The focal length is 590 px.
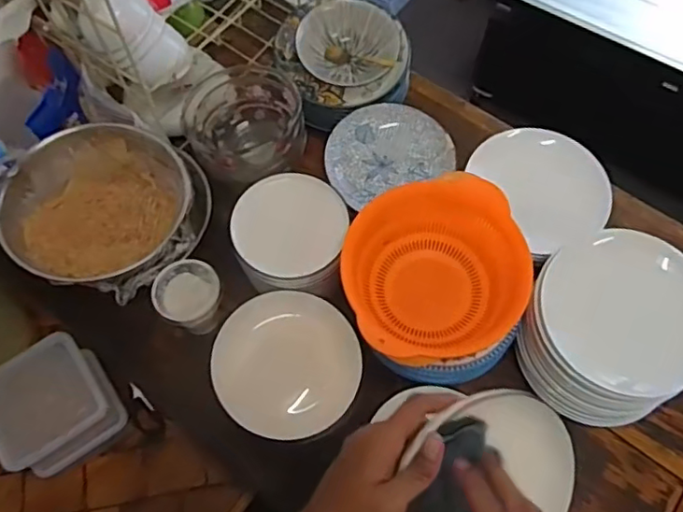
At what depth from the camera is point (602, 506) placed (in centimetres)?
78.5

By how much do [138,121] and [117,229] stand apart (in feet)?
0.53

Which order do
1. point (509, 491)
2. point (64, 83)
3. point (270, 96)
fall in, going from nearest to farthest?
point (509, 491), point (64, 83), point (270, 96)

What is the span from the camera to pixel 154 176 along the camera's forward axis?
0.90 metres

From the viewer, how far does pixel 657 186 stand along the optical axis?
65.23 inches

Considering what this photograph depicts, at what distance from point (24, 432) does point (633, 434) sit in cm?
81.6

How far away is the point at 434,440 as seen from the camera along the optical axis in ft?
1.44

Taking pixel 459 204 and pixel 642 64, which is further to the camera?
pixel 642 64

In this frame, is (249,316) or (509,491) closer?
(509,491)

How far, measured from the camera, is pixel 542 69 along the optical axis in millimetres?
1685

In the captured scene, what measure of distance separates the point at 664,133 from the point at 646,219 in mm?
746

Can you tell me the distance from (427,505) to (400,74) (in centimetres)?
73.1

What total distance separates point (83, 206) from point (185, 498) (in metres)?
0.45

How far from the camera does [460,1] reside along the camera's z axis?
2195 mm

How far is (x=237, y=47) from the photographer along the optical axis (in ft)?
3.65

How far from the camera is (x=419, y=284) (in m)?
0.82

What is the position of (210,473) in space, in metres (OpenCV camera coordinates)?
(-0.196, 0.325, 0.885)

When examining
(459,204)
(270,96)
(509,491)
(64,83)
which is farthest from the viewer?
(270,96)

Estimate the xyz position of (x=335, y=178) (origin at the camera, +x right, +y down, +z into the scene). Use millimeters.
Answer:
(-9, -119, 912)

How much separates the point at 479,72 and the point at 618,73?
0.40 metres

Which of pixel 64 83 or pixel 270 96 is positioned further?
pixel 270 96

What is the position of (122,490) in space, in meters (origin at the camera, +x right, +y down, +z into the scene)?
(-0.328, 0.352, 0.887)

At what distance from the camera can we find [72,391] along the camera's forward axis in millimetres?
794
